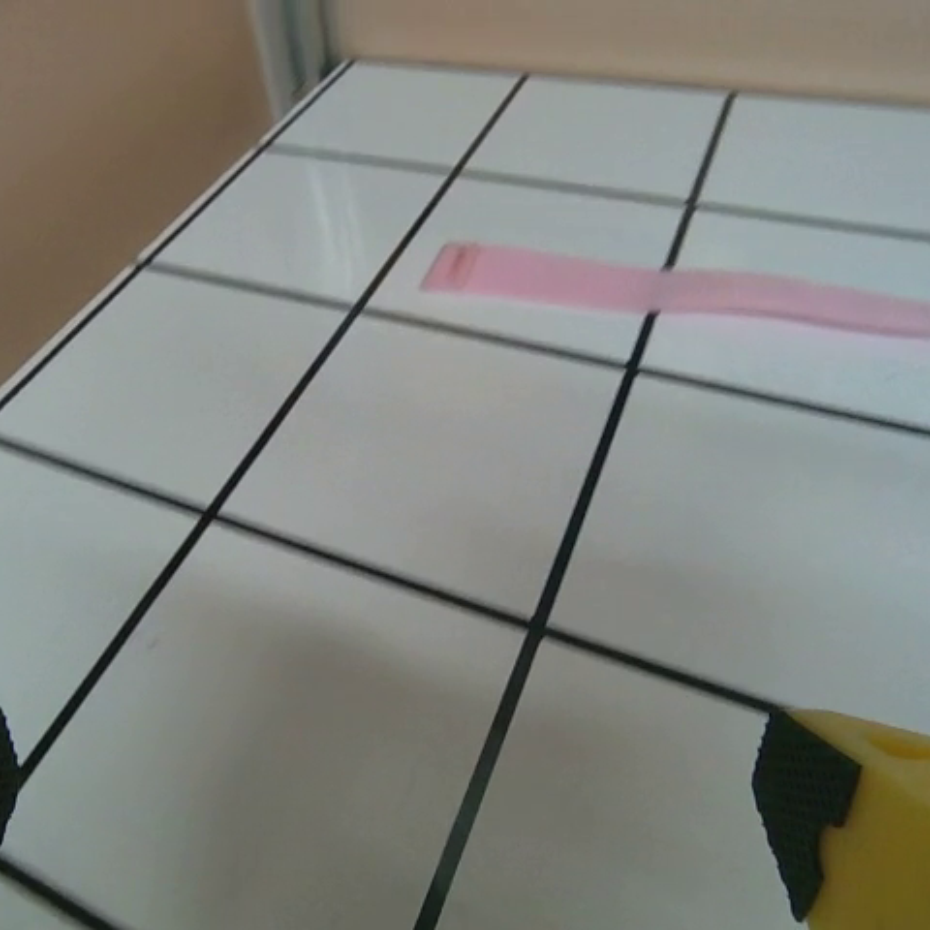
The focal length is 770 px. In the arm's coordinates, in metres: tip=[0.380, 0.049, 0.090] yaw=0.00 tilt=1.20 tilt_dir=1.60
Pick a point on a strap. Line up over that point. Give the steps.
Strap: at (706, 291)
Spot straight below the gripper: (417, 911)
Gap right in the picture ≈ 0.111 m
Gap up in the picture ≈ 0.192 m
Picture right, in the arm's axes = (cos(yaw), sin(yaw)) = (cos(0.00), sin(0.00)) = (1.000, 0.000)
Picture up, in the arm's axes = (-sin(yaw), cos(yaw)) = (0.000, 1.000)
Move = gap right * picture right + gap up * picture up = 0.111 * (1.000, 0.000) + 0.192 * (0.000, 1.000) = (0.111, 0.192) m
Target = tip + move = (0.380, 0.049) + (0.111, 0.192) = (0.491, 0.241) m
Distance to move = sqrt(0.111^2 + 0.192^2) = 0.222 m
Lined up before the move (within 0.02 m)? 0.222 >= 0.02, so no
